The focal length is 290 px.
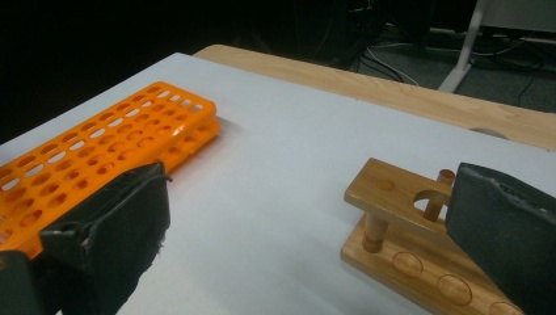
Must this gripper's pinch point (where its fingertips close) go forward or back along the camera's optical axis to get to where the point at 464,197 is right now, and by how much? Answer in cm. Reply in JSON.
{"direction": "back", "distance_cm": 3.3}

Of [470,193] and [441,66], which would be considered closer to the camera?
[470,193]

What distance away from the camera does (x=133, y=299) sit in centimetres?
22.5

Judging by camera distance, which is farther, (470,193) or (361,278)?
(361,278)

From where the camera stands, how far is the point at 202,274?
23.2 centimetres

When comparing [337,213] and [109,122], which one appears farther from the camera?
[109,122]

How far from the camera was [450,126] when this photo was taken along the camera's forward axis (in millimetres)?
318

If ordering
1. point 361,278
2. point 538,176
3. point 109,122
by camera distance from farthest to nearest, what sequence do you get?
point 109,122, point 538,176, point 361,278

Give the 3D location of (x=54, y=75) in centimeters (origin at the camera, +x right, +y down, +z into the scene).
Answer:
(-72.0, -26.8, 91.4)

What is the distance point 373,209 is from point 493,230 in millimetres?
90

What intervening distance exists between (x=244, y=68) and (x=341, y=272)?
419 mm

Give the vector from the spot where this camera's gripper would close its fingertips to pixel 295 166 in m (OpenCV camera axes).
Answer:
(0.011, 0.000, 0.195)

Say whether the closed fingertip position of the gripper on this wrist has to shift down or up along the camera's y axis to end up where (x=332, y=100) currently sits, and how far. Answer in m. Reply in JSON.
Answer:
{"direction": "up", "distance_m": 0.086}

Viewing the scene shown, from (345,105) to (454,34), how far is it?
1931 millimetres

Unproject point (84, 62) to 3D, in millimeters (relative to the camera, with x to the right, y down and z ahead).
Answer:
(-671, -334, 985)

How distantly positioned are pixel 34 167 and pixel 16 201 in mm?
47

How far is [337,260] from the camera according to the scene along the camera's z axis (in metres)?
0.225

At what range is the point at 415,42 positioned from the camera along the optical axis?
1.555 metres

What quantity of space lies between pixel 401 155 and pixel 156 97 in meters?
0.298

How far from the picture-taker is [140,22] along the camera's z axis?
44.53 inches

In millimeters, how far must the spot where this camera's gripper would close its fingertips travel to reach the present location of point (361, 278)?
141

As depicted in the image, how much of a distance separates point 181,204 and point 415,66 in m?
1.712

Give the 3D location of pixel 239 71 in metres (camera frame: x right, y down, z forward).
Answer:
(-0.064, -0.147, 0.484)

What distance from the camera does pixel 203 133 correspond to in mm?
336

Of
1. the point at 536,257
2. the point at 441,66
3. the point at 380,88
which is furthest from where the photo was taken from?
the point at 441,66

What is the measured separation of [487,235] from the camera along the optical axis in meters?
0.072

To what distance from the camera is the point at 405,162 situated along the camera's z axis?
28.9cm
